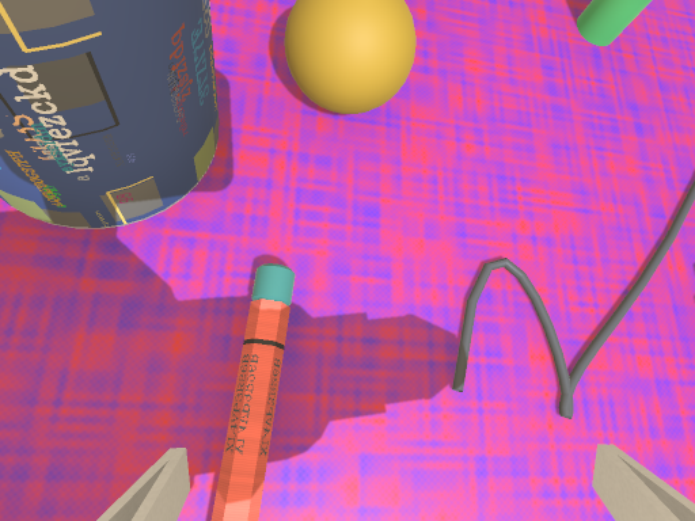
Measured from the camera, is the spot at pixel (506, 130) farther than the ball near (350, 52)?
Yes
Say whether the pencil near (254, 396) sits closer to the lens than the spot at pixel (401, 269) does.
Yes
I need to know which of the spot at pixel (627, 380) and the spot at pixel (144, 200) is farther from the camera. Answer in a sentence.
Checking the spot at pixel (627, 380) against the spot at pixel (144, 200), the farther from the camera turns out to be the spot at pixel (627, 380).
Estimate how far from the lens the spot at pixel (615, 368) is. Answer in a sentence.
Along the camera's viewing axis, the spot at pixel (615, 368) is 14.9 centimeters out.
